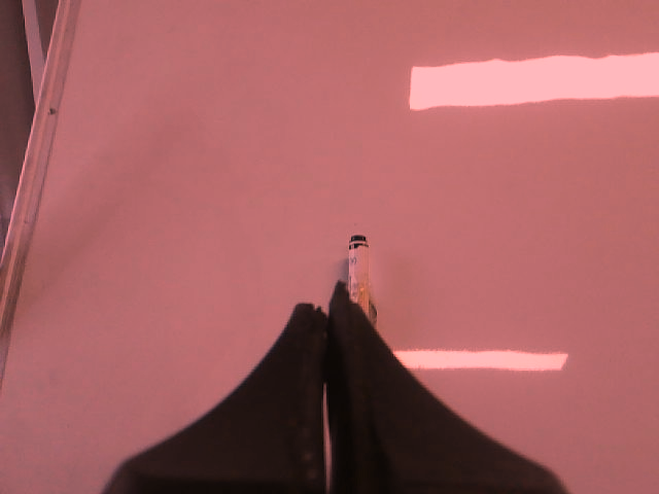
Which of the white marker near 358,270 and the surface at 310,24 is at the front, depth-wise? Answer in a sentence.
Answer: That would be the white marker near 358,270.
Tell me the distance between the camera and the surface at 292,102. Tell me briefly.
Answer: About 0.469 m from the camera.
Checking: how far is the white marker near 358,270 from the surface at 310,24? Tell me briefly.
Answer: Roughly 0.253 m.
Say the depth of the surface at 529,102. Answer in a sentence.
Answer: It's roughly 0.456 m from the lens.
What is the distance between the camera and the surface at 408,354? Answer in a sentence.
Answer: I'd say 0.388 m.
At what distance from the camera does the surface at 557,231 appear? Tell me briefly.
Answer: 0.415 m, roughly.
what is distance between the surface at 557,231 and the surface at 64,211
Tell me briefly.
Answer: Approximately 0.419 m.
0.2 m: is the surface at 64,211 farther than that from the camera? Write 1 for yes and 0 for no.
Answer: 1
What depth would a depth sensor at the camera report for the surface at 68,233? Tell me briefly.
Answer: Close to 0.436 m.
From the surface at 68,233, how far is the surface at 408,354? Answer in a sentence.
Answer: They're about 0.303 m apart.
